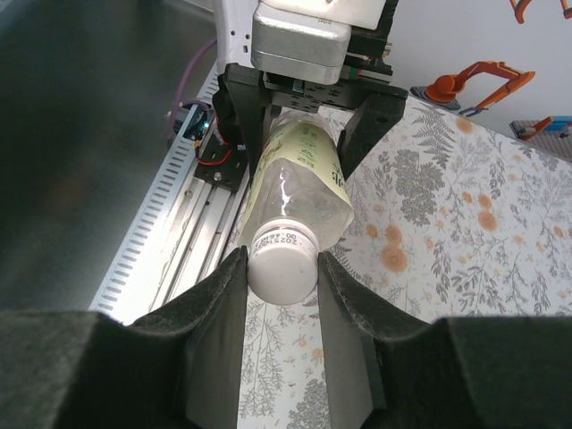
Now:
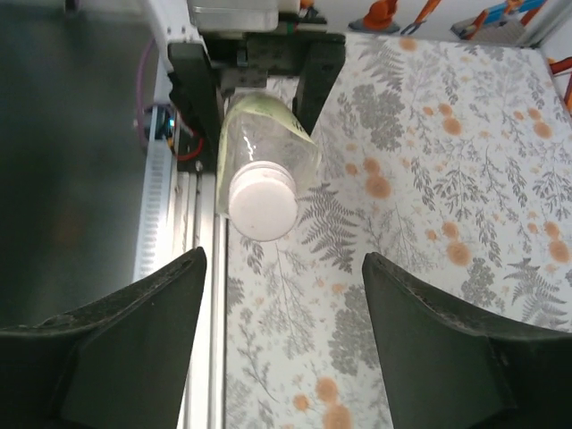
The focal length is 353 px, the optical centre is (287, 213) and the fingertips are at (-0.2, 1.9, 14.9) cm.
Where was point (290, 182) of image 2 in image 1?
[315, 253]
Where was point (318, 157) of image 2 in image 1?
[349, 218]
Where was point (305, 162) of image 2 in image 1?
[335, 222]
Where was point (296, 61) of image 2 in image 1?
[352, 101]
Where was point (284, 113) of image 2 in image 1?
[327, 158]
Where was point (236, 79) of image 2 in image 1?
[288, 101]
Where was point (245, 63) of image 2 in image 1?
[300, 91]
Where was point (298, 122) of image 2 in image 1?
[338, 170]
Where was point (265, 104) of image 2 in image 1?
[310, 144]
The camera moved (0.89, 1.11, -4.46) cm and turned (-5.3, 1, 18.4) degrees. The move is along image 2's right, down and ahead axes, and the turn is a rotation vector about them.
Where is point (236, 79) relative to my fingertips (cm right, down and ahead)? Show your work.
In image 1: (288, 101)
Lens distortion: small
Without the rotation = (288, 101) rotated by (5.3, -1, -18.4) degrees = (240, 71)
Shift in y = 71 - 79 = -8 px, too small to triangulate
Depth by eye ≈ 26.8 cm
Right of the camera = (x - centre x) × depth / focal length = (236 - 287) × 26.8 / 353 = -3.9 cm
Down from the camera = (y - centre y) × depth / focal length = (79 - 213) × 26.8 / 353 = -10.2 cm
Offset = (right, down, depth) - fingertips = (-3.9, -10.2, 26.8) - (-0.2, 1.9, 14.9) = (-3.7, -12.1, 11.9) cm
Would the fingertips close on that exact spot? no
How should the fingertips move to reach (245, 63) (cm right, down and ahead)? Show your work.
In image 1: (300, 91)
Lens distortion: small
Without the rotation = (300, 91) rotated by (5.3, -1, -18.4) degrees = (248, 57)
Shift in y = 57 - 63 = -6 px, too small to triangulate
Depth by eye ≈ 25.0 cm
Right of the camera = (x - centre x) × depth / focal length = (245 - 287) × 25.0 / 353 = -3.0 cm
Down from the camera = (y - centre y) × depth / focal length = (63 - 213) × 25.0 / 353 = -10.6 cm
Offset = (right, down, depth) - fingertips = (-3.0, -10.6, 25.0) - (-0.2, 1.9, 14.9) = (-2.8, -12.5, 10.1) cm
Would the fingertips close on that exact spot? no
